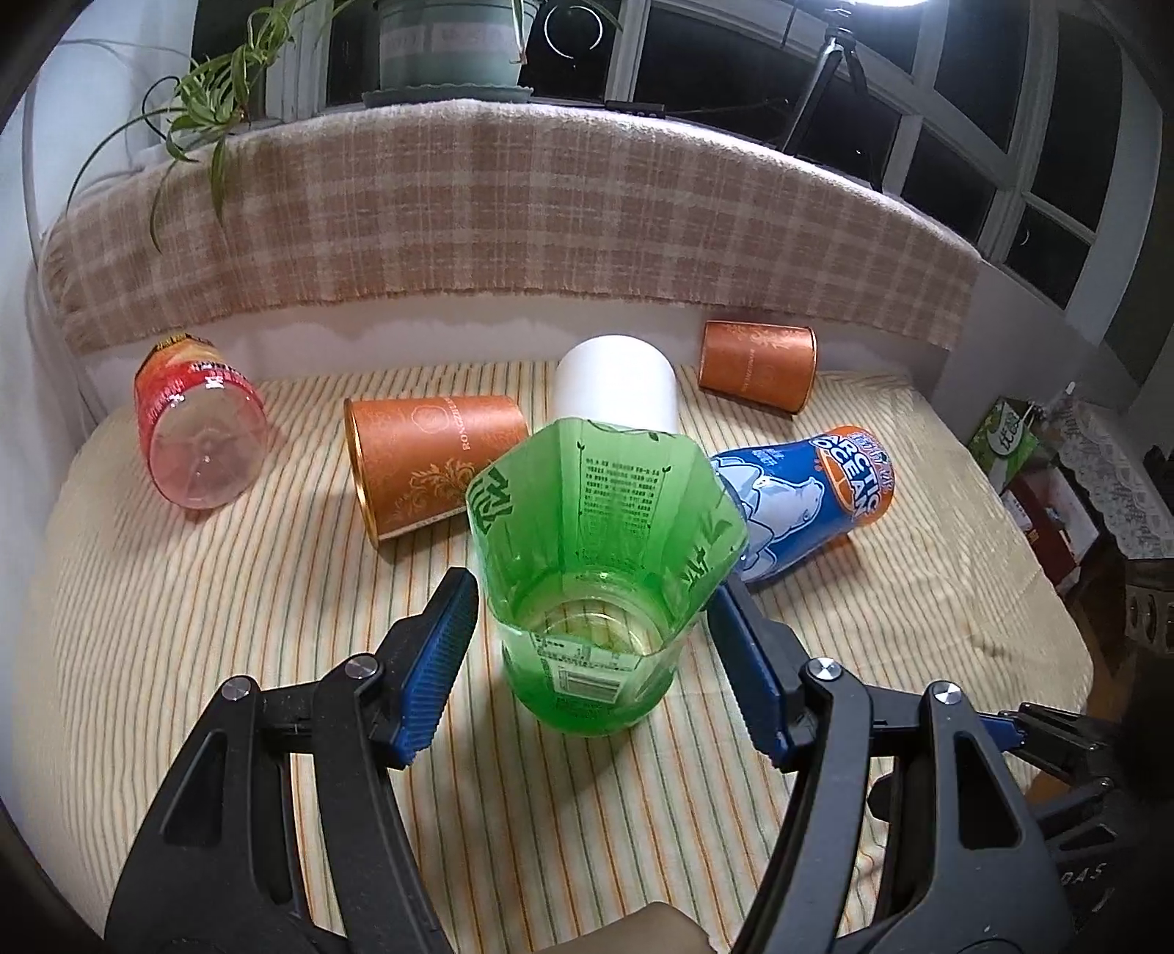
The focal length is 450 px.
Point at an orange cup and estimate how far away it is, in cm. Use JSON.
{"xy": [434, 464], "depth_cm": 18.9}
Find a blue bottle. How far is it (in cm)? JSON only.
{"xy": [800, 507], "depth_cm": 19.1}
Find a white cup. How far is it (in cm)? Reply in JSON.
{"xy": [617, 382], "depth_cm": 21.9}
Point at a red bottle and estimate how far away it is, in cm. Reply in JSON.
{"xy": [200, 431], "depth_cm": 17.5}
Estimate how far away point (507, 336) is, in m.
0.32
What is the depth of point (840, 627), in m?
0.21
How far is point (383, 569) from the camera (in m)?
0.20
